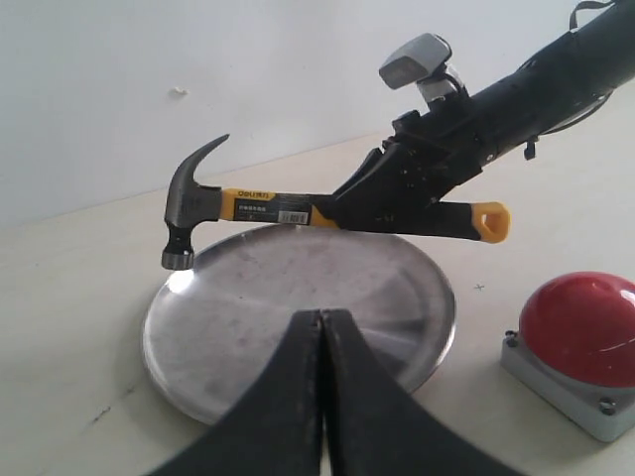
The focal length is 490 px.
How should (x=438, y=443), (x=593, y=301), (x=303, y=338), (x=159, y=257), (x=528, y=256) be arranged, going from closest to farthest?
(x=438, y=443), (x=303, y=338), (x=593, y=301), (x=528, y=256), (x=159, y=257)

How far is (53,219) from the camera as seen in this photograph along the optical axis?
24.60 inches

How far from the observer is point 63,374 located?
0.385m

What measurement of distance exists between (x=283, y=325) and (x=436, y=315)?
126mm

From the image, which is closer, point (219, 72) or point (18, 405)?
point (18, 405)

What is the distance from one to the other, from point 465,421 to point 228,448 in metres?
0.292

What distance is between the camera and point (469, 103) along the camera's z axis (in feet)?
1.130

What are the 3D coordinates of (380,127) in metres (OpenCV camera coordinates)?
(0.105, -0.143, 0.785)

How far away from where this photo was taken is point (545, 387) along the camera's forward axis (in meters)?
0.320

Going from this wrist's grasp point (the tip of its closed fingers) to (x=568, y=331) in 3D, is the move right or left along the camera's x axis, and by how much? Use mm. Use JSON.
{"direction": "right", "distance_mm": 149}

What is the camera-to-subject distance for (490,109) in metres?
0.340

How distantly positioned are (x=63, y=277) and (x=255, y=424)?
0.506 metres

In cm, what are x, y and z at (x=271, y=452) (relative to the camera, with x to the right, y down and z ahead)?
(-0.6, 3.0, 6.3)

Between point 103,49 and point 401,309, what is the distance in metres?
0.446

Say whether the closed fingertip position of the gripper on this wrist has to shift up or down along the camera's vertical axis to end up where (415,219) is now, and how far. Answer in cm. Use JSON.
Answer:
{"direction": "up", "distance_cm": 2.9}

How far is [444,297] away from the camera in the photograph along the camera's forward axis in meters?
0.414

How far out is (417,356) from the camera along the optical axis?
363 millimetres

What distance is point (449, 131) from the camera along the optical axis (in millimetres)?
340

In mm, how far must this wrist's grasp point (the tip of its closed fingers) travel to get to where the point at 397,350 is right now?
267

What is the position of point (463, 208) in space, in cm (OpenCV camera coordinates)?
(10.6, -0.5, 34.9)

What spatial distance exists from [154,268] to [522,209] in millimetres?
400

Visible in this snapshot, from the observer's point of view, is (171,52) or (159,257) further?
(171,52)

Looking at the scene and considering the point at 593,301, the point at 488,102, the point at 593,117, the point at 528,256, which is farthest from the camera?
the point at 593,117

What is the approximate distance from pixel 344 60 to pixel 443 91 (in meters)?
0.386

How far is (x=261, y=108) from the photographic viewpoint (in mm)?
685

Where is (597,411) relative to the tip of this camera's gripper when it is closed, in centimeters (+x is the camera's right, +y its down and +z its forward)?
(16.3, 8.2, 16.7)

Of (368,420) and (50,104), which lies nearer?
(368,420)
